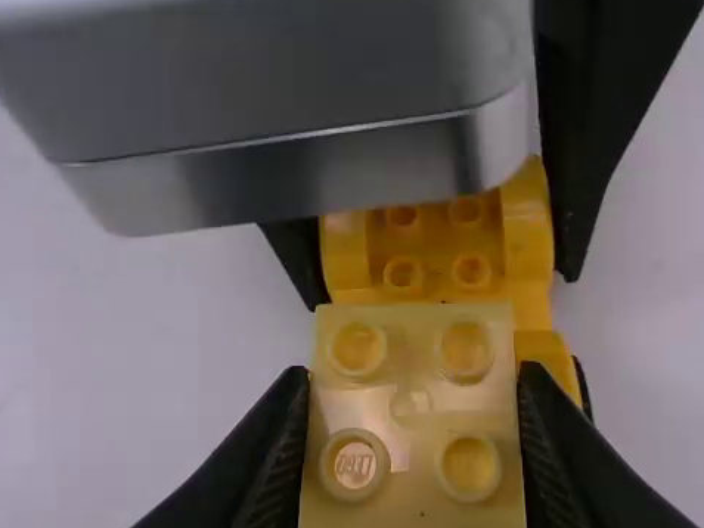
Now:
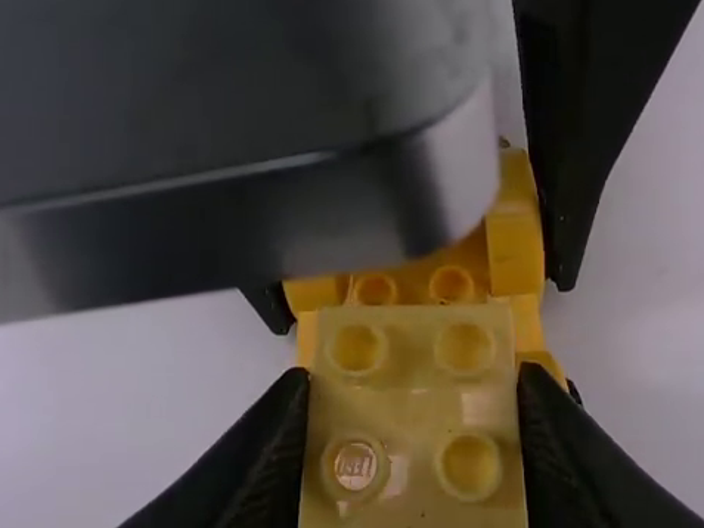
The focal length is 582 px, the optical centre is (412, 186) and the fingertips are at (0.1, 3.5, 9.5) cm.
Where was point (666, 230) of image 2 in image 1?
[659, 231]
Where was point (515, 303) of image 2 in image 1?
[519, 298]
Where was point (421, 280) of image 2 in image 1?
[445, 266]
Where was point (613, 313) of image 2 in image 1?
[614, 303]
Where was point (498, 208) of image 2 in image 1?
[515, 202]
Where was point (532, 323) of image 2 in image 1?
[542, 311]
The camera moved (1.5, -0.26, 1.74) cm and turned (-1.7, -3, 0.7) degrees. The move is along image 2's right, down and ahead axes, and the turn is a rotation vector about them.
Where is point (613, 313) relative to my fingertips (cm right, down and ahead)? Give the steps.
In image 1: (614, 303)
Lens distortion: small
With the camera's turn undone = (614, 303) rotated by (1.7, 3, -0.7) degrees = (649, 285)
Shift in x = 649 - 613 = 36 px
Pixels from centre = 649 - 412 = 237 px
Depth = (focal length × move right - pixels from centre × move ahead) / shift = (582 × 1.5 - 237 × 1.74) / 36 = (873 - 412.38) / 36 = 460.62 / 36 = 12.8 cm
Right of the camera = (x - centre x) × depth / focal length = (613 - 412) × 12.8 / 582 = 4.4 cm
Down from the camera = (y - centre y) × depth / focal length = (313 - 186) × 12.8 / 582 = 2.8 cm
From the fingertips = (right, down, depth) - fingertips = (4.4, 2.8, 12.8) - (0.1, 3.5, 9.5) = (4.3, -0.7, 3.3) cm
Between the fingers? no
